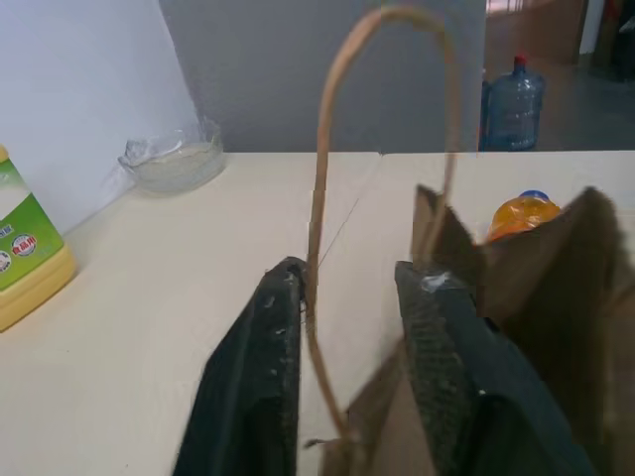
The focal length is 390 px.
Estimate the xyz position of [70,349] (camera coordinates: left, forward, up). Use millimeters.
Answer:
(232, 367, -103)

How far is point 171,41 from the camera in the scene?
2.363 feet

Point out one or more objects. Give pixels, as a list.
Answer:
- cord handle (319,199)

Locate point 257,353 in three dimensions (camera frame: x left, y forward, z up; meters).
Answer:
(0.010, 0.064, -0.019)

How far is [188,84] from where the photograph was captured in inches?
30.15

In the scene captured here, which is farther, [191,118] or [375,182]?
[191,118]

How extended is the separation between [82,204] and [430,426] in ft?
2.12

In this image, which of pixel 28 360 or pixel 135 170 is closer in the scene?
pixel 28 360

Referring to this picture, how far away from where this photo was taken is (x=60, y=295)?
44.5cm

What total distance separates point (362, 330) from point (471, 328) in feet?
0.83

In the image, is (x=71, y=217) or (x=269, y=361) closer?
(x=269, y=361)

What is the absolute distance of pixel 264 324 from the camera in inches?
2.76

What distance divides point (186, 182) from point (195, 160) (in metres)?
0.04

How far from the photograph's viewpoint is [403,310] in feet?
0.30

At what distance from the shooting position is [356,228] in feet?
1.45

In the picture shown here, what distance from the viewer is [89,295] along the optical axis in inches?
17.12

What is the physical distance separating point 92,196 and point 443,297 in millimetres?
653

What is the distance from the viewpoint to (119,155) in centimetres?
64.3
